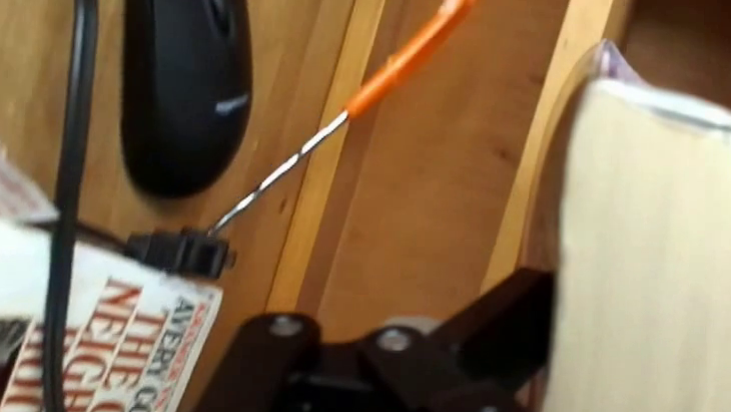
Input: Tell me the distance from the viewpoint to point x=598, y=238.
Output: 12.7 cm.
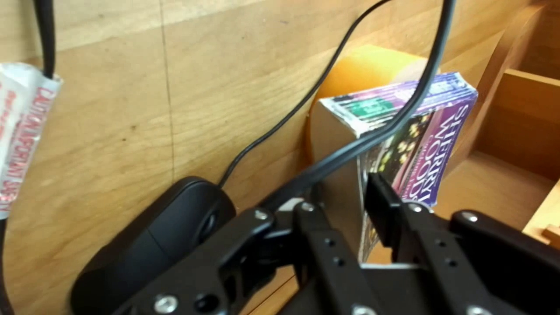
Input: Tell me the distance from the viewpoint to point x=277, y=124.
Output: 22.6 cm.
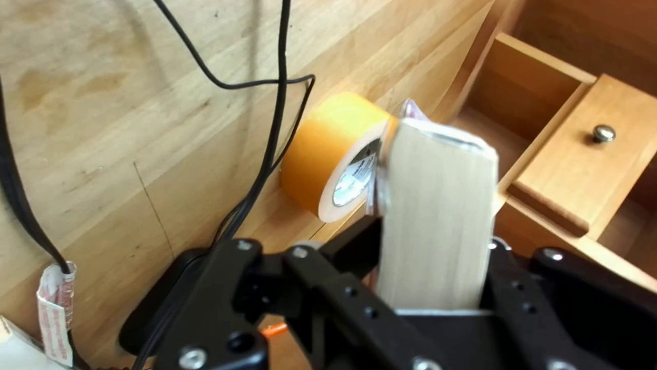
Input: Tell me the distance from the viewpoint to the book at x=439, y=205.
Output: 13.1 cm.
